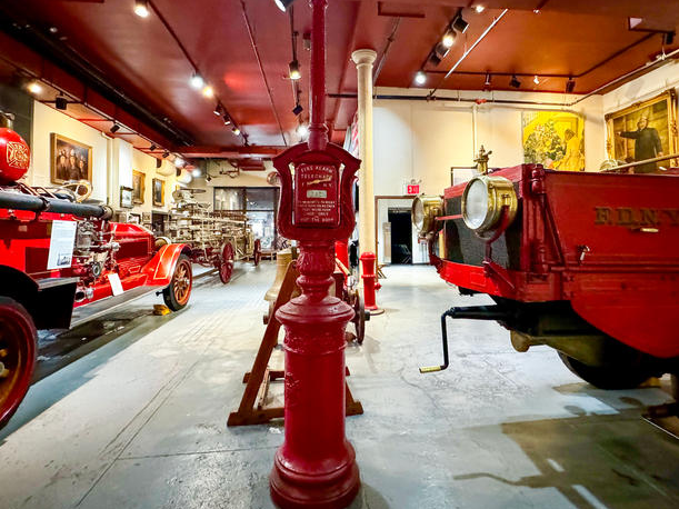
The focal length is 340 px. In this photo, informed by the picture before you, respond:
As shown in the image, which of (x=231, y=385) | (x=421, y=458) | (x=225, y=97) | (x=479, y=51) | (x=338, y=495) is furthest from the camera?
(x=225, y=97)

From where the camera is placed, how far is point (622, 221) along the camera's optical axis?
173 cm

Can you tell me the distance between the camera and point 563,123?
9523mm

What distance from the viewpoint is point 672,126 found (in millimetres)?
7547

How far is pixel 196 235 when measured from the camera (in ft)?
25.9

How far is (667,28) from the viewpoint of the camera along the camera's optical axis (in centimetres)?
535

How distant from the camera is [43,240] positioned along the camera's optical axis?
2710 millimetres

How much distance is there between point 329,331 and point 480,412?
1.48 metres

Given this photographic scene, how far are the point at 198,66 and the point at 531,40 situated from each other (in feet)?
23.3

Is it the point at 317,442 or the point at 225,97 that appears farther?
the point at 225,97

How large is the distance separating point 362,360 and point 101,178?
9.53m

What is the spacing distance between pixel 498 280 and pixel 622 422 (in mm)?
1389

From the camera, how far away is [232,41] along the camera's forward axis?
6.12 m

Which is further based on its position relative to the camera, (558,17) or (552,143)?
(552,143)

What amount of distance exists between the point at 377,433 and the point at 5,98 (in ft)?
27.7

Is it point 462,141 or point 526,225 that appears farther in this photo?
point 462,141

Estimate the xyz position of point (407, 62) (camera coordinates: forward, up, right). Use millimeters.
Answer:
(7490, 4520, 1609)

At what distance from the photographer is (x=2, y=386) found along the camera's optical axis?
7.36ft

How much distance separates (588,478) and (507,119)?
9.93m

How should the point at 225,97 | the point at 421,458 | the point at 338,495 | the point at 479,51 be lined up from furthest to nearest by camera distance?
the point at 225,97 > the point at 479,51 > the point at 421,458 > the point at 338,495

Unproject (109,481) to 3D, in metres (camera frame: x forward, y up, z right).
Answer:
(1.78, -1.08, -1.11)

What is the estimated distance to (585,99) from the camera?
9306 mm

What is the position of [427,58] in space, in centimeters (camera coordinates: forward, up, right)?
(718, 445, 200)
